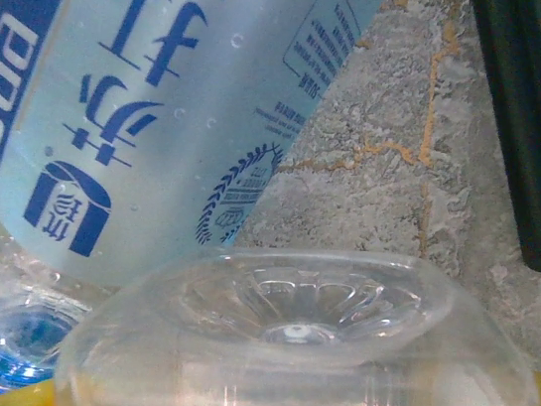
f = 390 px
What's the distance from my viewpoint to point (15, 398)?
I'd say 2.6 inches.

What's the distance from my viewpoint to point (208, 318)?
I'd say 3.4 inches.

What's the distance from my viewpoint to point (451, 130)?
I'd say 3.6 inches.

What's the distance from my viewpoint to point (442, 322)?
I'd say 3.3 inches.

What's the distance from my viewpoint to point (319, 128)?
I'd say 4.1 inches.

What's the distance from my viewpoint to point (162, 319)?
I'd say 3.3 inches.

